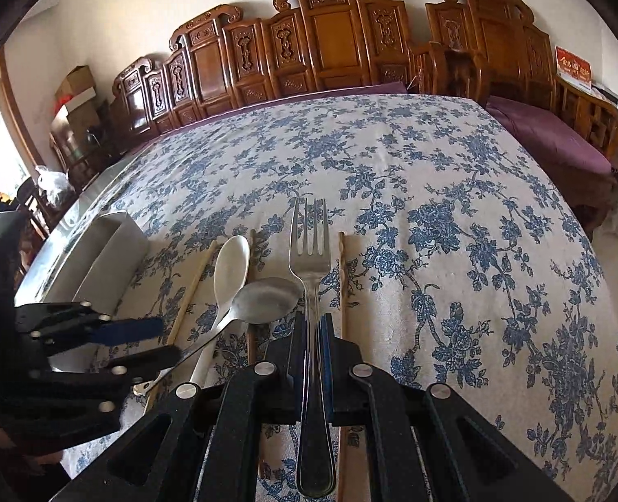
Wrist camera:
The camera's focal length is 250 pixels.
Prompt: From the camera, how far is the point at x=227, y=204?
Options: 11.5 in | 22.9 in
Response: 11.5 in

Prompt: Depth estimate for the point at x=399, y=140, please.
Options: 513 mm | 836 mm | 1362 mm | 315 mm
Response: 315 mm

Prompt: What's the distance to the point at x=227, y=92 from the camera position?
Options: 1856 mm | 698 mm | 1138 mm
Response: 1138 mm

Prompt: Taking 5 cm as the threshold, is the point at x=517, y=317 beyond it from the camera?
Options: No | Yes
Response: Yes

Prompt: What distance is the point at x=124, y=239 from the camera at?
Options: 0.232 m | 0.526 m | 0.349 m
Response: 0.232 m

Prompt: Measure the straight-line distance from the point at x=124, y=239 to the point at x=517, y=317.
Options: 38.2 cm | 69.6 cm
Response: 38.2 cm

